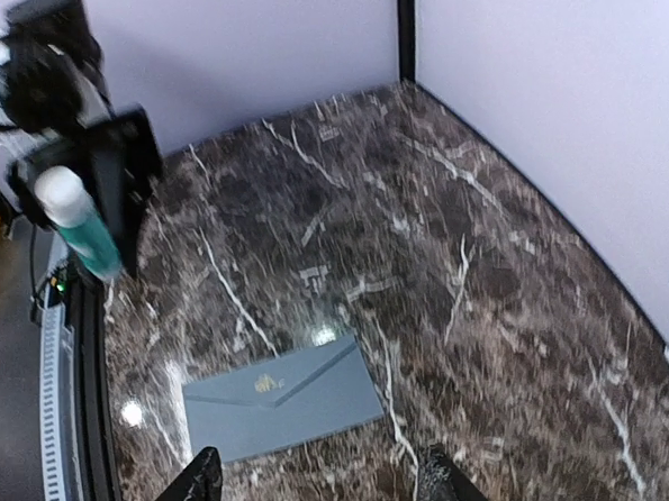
1. Is the small gold emblem at (265, 382) to the right of the white cap at (63, 197) or to the left of it, in the image?
(1) right (2) left
(1) right
2. Vertical direction only, in the image: which way is the white cap at (63, 197) from the small gold emblem at (265, 382), up or down?
(1) down (2) up
(2) up
3. Moving the small gold emblem at (265, 382) so it sits at the white cap at (63, 197): farther from the camera, or closer to the camera?
(1) closer (2) farther
(1) closer
